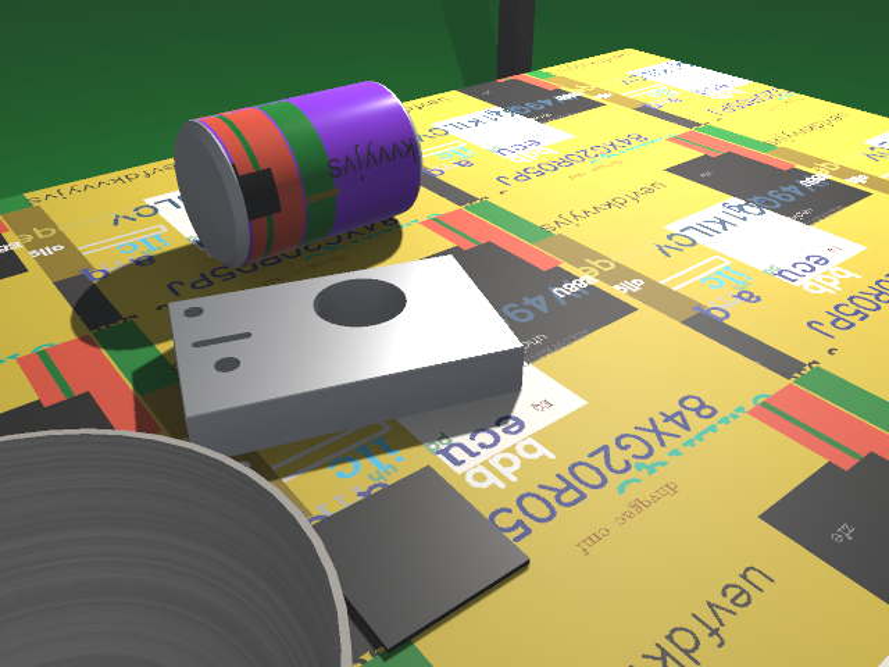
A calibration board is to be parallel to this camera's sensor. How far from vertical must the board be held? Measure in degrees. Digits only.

34

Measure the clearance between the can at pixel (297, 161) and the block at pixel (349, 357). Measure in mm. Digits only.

36

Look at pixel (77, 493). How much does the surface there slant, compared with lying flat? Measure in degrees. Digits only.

79

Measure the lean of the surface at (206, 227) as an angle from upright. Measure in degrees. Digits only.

0

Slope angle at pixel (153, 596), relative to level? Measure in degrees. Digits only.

53

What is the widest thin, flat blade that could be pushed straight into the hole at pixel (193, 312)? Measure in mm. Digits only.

8

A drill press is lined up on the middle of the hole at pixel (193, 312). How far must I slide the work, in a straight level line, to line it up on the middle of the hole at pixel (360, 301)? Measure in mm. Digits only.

69

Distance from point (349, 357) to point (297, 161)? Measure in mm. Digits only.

121

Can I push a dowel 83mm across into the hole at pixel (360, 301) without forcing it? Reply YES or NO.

NO

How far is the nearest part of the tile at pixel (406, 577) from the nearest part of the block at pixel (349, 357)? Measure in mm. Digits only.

31

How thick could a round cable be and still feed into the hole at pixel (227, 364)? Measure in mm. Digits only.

10

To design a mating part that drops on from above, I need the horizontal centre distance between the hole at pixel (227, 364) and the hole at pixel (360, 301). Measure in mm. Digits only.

65

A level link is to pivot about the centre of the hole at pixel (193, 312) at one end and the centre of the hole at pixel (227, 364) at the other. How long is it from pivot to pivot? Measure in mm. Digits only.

44

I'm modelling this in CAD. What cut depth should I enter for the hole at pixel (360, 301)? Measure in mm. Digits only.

17

